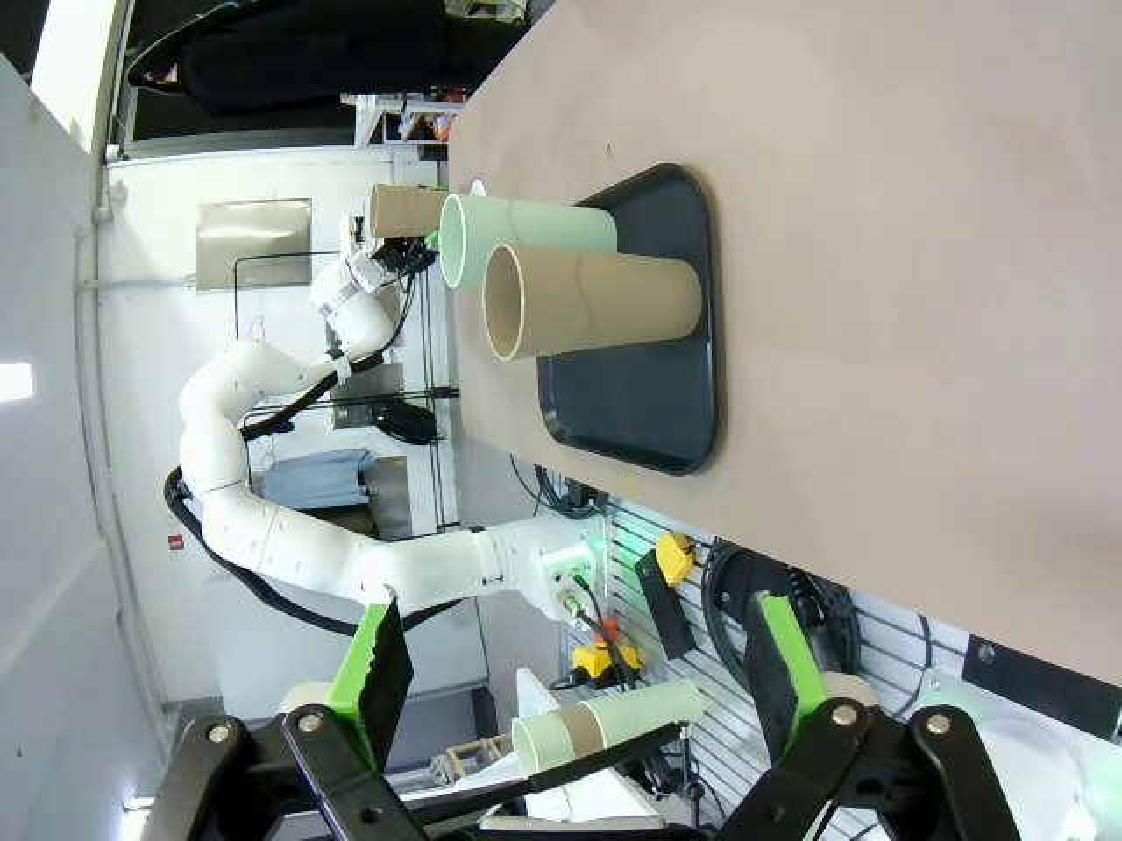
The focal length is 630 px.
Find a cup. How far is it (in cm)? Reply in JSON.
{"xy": [551, 298], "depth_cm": 42.4}
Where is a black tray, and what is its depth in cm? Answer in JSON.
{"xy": [637, 403], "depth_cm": 60.2}
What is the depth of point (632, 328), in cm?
47.6
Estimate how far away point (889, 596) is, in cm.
35.2
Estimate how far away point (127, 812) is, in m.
2.913
